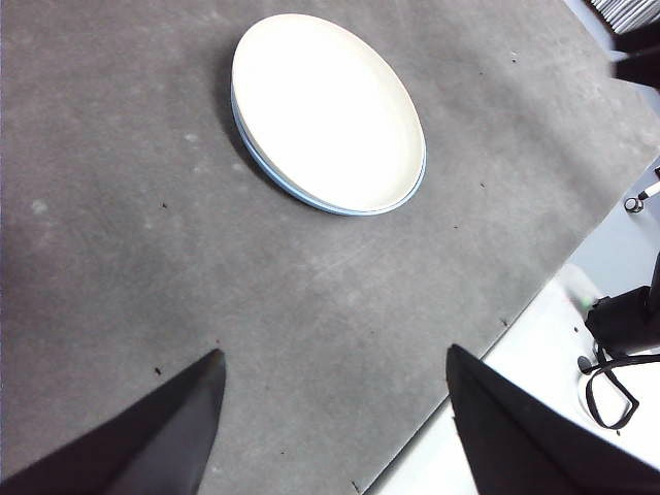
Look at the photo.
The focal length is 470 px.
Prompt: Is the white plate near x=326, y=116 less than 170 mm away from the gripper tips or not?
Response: No.

